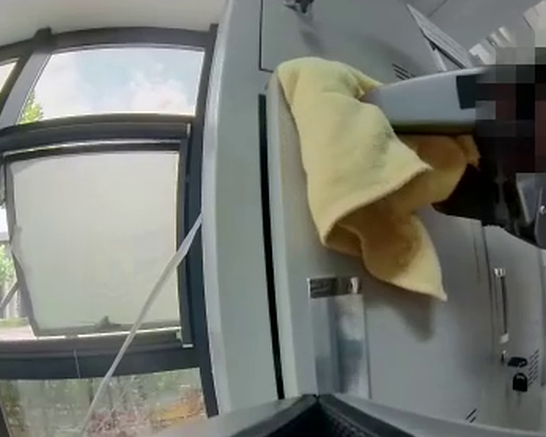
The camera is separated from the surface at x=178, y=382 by 838 millimetres.
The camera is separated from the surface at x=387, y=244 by 141 millimetres.
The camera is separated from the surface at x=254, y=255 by 145 millimetres.
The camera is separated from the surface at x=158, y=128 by 944 millimetres.
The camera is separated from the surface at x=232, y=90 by 183 millimetres.
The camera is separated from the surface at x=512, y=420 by 170 millimetres.
